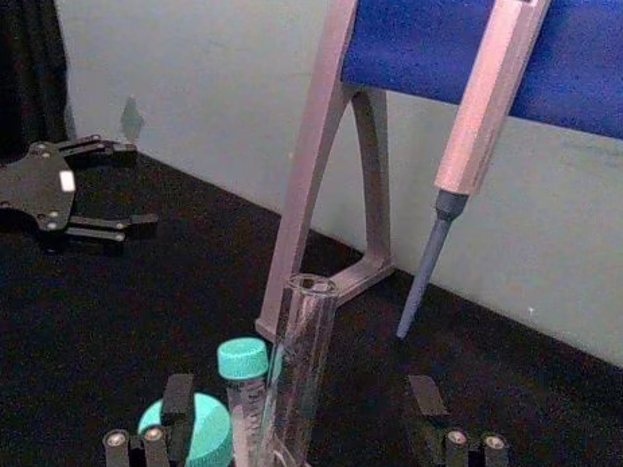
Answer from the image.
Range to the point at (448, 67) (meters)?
0.319 m.
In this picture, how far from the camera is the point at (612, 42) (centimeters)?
26.5 cm.
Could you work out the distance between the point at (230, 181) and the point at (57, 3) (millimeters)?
467 mm.
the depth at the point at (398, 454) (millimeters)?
338 mm.
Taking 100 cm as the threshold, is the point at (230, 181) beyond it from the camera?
No.
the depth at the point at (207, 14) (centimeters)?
61.9 cm.
